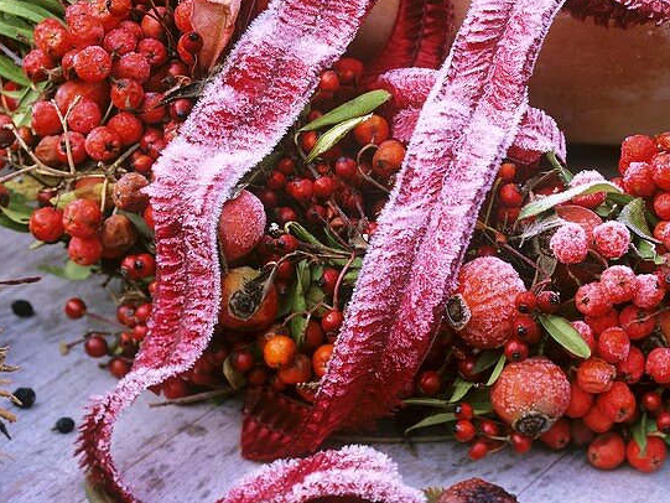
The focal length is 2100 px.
[INFO] Euclidean the crab apple seen at (484,301)–the terracotta pot seen at (583,50): 101 mm
[INFO] the terracotta pot camera depth: 606 mm
[INFO] d(the spot at pixel (432,143), the spot at pixel (244,92)): 51 mm
